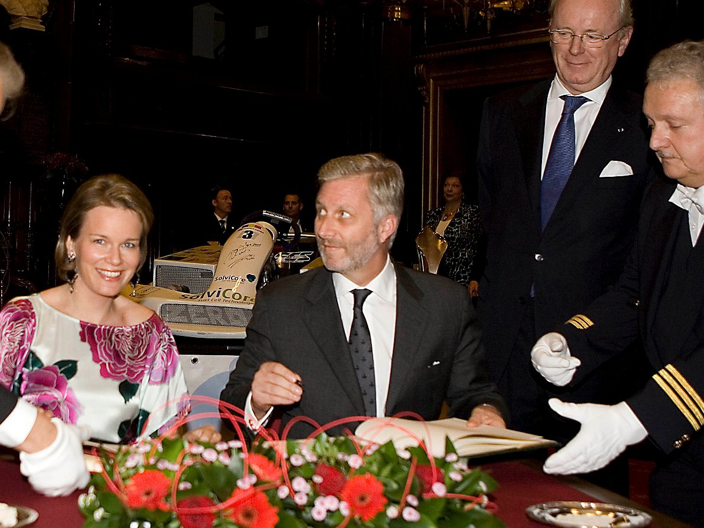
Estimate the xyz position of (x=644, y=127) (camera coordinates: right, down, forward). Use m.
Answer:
(0.82, -0.38, 2.70)

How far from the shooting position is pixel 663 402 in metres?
1.95

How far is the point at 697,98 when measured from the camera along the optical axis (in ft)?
6.83

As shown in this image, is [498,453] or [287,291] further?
[287,291]

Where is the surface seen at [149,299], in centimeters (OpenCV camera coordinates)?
(-76, 13, 347)

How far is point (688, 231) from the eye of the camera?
2219mm

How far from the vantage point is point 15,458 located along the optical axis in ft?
6.33

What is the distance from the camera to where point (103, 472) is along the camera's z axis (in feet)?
4.96

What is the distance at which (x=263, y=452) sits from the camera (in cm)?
165

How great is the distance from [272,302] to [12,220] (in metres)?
5.83

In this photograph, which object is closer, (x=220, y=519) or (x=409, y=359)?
(x=220, y=519)

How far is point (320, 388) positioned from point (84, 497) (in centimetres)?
91

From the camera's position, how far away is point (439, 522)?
4.90 ft

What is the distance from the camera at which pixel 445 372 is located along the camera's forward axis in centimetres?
244

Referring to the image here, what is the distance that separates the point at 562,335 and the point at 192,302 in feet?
5.22

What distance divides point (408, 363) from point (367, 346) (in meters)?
0.11

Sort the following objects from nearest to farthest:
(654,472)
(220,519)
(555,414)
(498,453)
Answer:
(220,519) → (498,453) → (654,472) → (555,414)

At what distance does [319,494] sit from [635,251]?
1279 mm

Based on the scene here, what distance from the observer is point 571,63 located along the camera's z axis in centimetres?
272

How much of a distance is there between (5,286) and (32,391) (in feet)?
13.2

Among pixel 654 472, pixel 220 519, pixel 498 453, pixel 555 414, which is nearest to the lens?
pixel 220 519

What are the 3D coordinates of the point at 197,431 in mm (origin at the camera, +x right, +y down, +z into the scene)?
(-346, 373, 2077)

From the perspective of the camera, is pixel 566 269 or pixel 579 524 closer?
pixel 579 524
